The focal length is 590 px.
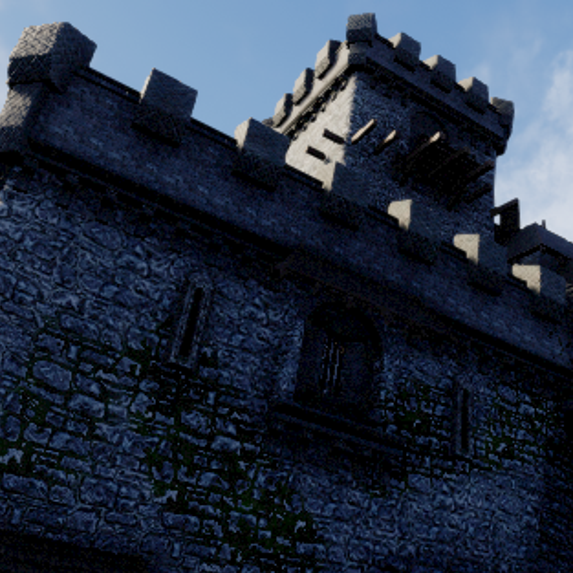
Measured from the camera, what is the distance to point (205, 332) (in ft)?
49.8

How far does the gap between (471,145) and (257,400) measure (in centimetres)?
2349

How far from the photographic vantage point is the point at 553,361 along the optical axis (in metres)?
20.9

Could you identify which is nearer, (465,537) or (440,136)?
(465,537)

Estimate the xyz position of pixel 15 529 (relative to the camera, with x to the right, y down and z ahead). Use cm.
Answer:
(-548, 491, 1173)

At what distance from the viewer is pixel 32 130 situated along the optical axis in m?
14.2

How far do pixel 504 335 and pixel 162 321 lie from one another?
11.9 metres

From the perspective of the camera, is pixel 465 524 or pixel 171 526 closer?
pixel 171 526

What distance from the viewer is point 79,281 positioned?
45.9 feet

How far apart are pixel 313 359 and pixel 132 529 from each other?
6.73m

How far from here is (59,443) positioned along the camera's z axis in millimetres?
12638

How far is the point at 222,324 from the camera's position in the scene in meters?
15.5

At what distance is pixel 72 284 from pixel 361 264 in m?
8.52

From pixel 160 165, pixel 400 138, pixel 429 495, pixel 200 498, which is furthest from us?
pixel 400 138

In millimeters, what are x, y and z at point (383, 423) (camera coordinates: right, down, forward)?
(2750, 3909, 16780)

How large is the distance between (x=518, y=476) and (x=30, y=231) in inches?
641

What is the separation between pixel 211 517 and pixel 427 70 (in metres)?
27.2

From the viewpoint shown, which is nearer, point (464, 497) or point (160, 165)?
point (160, 165)

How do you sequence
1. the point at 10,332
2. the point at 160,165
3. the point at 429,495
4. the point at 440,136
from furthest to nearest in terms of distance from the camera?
1. the point at 440,136
2. the point at 429,495
3. the point at 160,165
4. the point at 10,332

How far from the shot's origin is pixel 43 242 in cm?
1385

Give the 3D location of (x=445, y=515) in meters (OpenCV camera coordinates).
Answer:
(4.59, 6.61, 17.05)

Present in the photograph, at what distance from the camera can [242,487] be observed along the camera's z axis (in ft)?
47.0

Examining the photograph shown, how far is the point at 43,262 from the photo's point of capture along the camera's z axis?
13701mm
